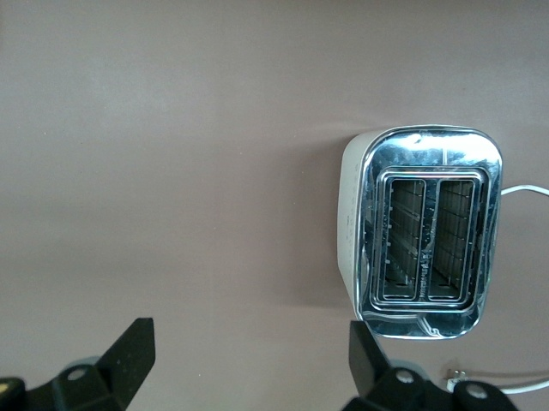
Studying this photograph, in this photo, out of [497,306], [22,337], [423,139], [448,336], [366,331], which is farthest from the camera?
[22,337]

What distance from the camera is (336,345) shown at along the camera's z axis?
596mm

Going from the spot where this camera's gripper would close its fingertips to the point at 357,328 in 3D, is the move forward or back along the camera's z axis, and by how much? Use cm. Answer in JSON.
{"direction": "back", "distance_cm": 2.5}

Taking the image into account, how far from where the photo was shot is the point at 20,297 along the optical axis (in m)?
0.603

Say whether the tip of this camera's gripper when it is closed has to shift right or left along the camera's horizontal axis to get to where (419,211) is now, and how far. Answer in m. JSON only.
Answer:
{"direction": "right", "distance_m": 0.171}

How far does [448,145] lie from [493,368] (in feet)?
1.576

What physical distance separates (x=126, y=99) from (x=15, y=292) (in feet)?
1.349

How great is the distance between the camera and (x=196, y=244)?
22.50 inches

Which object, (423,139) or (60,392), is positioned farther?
(423,139)

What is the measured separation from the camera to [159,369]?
619mm

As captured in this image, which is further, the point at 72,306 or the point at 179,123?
the point at 72,306

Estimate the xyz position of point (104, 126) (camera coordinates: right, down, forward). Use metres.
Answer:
(-0.283, -0.132, 0.541)

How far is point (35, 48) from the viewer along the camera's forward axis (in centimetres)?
52.3

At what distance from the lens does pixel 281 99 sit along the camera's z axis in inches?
20.56

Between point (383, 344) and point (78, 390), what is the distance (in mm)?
588

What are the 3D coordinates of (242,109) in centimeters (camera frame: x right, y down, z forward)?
(-5.4, -15.6, 52.7)

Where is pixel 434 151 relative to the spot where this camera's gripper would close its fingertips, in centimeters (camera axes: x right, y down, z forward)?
(17.8, -11.9, 18.6)

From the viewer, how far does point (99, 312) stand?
1.977 ft

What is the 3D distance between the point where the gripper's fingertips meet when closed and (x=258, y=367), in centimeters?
50.7

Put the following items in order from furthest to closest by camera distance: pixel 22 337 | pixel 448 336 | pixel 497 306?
1. pixel 22 337
2. pixel 497 306
3. pixel 448 336

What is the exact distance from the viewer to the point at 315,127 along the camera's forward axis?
0.528 m

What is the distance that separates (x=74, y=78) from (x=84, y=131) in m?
0.084

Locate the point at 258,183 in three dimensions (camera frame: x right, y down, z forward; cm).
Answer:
(-3.0, -3.8, 54.8)

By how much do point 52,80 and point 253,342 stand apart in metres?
0.558

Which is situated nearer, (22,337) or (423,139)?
(423,139)

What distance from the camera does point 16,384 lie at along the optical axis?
0.125m

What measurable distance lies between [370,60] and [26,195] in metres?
0.613
